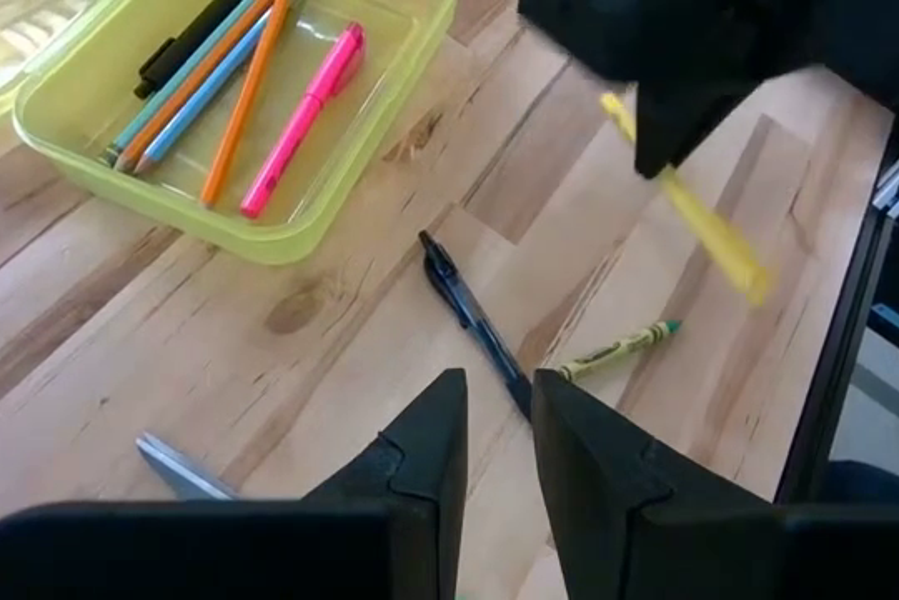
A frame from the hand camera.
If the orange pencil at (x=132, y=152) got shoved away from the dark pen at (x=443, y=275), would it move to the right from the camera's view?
no

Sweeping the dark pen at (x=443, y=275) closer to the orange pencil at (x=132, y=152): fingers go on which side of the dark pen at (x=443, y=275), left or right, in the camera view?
right

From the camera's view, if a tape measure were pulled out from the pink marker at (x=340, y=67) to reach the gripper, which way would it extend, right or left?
right

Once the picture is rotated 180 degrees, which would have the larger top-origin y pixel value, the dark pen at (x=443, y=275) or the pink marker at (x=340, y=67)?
the pink marker

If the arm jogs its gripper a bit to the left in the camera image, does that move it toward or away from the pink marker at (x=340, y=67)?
toward

